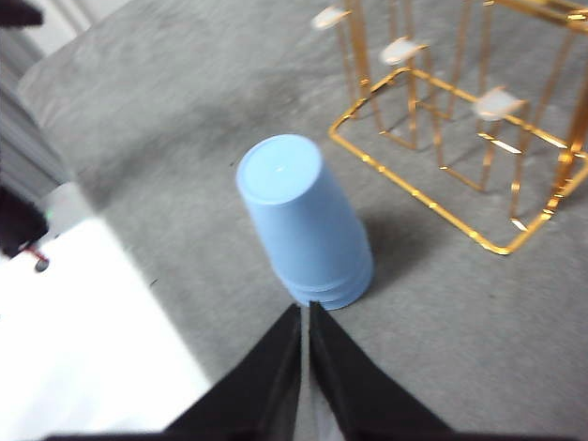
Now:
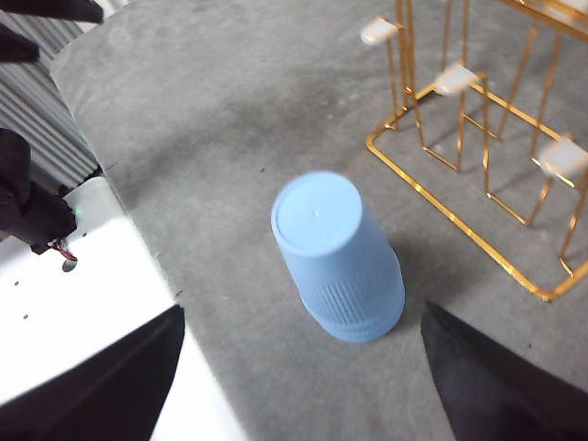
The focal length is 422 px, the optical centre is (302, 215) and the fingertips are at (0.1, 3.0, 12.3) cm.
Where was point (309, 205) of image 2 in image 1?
[273, 162]
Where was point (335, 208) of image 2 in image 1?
[296, 163]
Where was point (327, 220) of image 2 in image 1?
[289, 173]
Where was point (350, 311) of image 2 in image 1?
[318, 268]
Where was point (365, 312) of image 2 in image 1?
[333, 271]
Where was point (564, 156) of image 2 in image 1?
[497, 102]
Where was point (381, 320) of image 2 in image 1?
[350, 281]
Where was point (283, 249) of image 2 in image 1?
[250, 202]
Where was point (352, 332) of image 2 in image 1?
[323, 296]
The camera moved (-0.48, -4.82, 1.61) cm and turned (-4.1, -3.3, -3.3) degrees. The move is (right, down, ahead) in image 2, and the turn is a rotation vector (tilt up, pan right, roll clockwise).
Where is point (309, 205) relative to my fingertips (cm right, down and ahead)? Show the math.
Same point in image 1: (273, 162)
Lens distortion: small
Without the rotation = (273, 162) rotated by (4.1, 3.3, 3.3) degrees = (301, 130)
Shift in y = 130 − 205 = -75 px
Pixels from centre = 130 − 215 = -85 px
Depth = (focal length × move down − pixels from centre × move ahead) / shift = (422 × (-4.82) − (-85) × 1.61) / (-75) = (-2034.04 − (-136.85)) / (-75) = -1897.19 / (-75) = 25.3 cm
Right of the camera = (x − centre x) × depth / focal length = (309 − 302) × 25.3 / 422 = 0.4 cm
Down from the camera = (y − centre y) × depth / focal length = (205 − 215) × 25.3 / 422 = -0.6 cm
From the fingertips = (right, down, depth) − fingertips = (0.4, -0.6, 25.3) − (0.1, 3.0, 12.3) = (0.3, -3.6, 13.0) cm
Between the fingers? no
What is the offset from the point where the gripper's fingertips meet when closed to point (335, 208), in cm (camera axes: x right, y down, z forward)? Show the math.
Same point in image 1: (296, 163)
Lens distortion: small
Without the rotation = (296, 163) rotated by (4.1, 3.3, 3.3) degrees = (324, 132)
Shift in y = 132 − 208 = -76 px
Pixels from centre = 132 − 215 = -83 px
Depth = (focal length × move down − pixels from centre × move ahead) / shift = (422 × (-4.82) − (-83) × 1.61) / (-76) = (-2034.04 − (-133.63)) / (-76) = -1900.41 / (-76) = 25.0 cm
Right of the camera = (x − centre x) × depth / focal length = (335 − 302) × 25.0 / 422 = 2.0 cm
Down from the camera = (y − centre y) × depth / focal length = (208 − 215) × 25.0 / 422 = -0.4 cm
From the fingertips = (right, down, depth) − fingertips = (2.0, -0.4, 25.0) − (0.1, 3.0, 12.3) = (1.9, -3.4, 12.7) cm
Between the fingers? no
